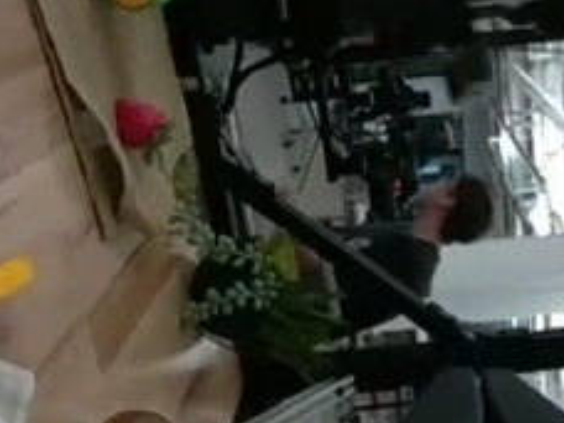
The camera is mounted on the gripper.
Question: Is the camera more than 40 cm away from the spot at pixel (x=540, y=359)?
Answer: yes

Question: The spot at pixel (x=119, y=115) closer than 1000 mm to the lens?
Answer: yes

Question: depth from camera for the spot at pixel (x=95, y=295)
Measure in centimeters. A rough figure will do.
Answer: The camera sees the spot at pixel (x=95, y=295) at a depth of 50 cm.

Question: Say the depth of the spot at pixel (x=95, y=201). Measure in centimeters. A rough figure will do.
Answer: Seen from the camera, the spot at pixel (x=95, y=201) lies at a depth of 51 cm.

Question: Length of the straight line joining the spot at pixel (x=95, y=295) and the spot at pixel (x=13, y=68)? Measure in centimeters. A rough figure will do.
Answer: The distance of the spot at pixel (x=95, y=295) from the spot at pixel (x=13, y=68) is about 14 cm.

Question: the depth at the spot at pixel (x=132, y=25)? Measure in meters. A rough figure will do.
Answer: The estimated depth of the spot at pixel (x=132, y=25) from the camera is 0.62 m.

